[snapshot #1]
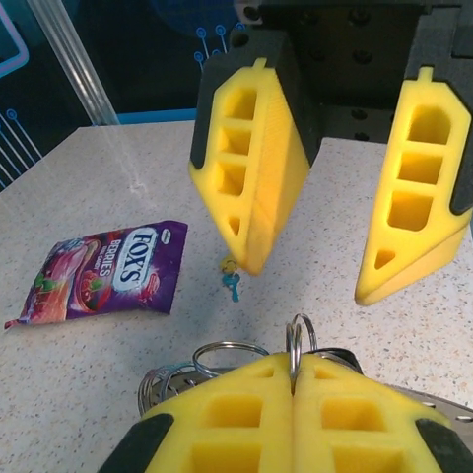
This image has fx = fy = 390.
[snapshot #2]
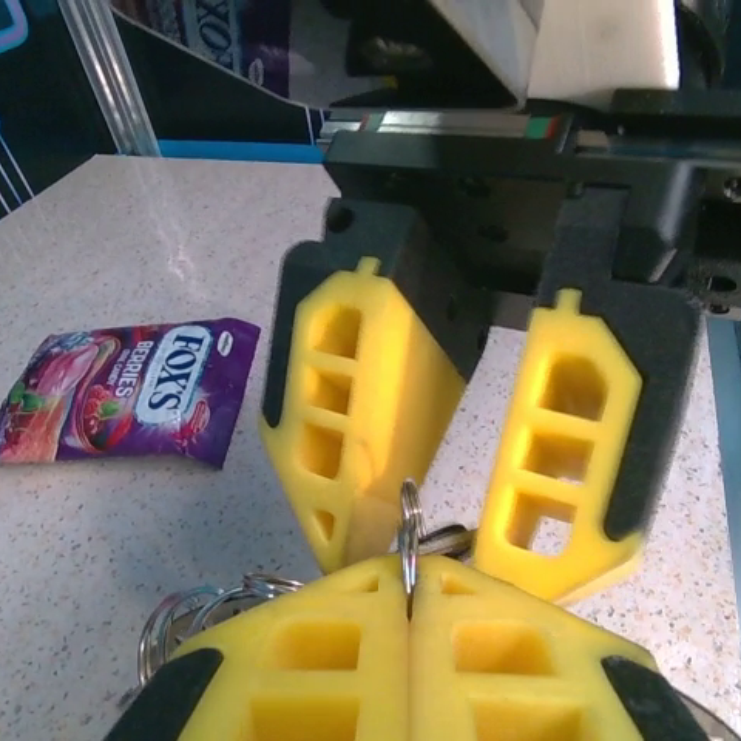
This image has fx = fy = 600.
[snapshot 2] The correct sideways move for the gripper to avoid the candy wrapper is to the right.
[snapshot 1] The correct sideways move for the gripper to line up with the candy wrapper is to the left.
